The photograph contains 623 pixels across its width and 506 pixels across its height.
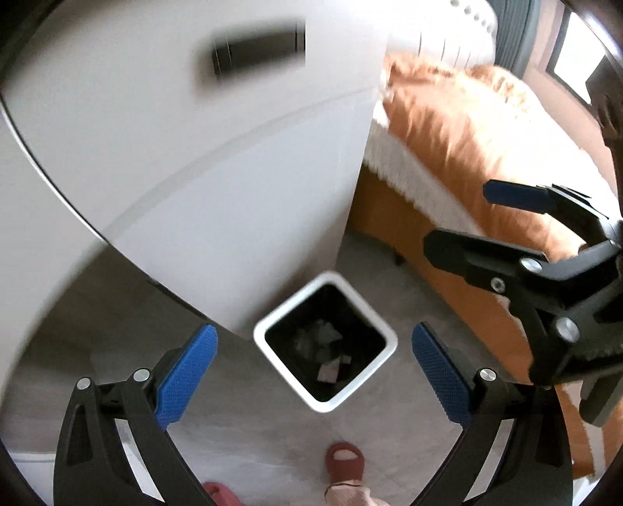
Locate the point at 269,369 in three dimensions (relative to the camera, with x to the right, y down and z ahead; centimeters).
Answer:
(-12.2, 31.7, 64.3)

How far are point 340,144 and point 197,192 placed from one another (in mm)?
185

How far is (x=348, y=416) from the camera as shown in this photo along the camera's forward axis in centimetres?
58.4

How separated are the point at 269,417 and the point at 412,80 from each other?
3.268ft

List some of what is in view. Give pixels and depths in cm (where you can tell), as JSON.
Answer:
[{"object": "bed", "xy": [487, 164], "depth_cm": 33.9}, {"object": "white cabinet", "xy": [218, 171], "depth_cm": 18.0}, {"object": "trash bin", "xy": [325, 343]}, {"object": "floor", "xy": [234, 440], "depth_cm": 53.2}]

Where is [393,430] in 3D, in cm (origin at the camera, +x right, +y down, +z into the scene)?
(24.8, 51.1, 55.9)

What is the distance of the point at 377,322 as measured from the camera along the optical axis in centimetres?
42.4

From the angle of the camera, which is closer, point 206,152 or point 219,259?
point 206,152

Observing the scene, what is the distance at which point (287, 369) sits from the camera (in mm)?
385

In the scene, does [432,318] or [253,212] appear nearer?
[253,212]

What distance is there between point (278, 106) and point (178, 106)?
0.086 metres

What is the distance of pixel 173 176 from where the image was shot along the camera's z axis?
0.150 metres

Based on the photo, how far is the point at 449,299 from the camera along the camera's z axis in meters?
0.583

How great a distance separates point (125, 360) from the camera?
1.983 feet

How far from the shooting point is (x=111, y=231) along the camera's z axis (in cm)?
13.2

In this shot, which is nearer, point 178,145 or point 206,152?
point 178,145

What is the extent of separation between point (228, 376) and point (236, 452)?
0.250m

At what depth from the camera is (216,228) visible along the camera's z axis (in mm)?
228
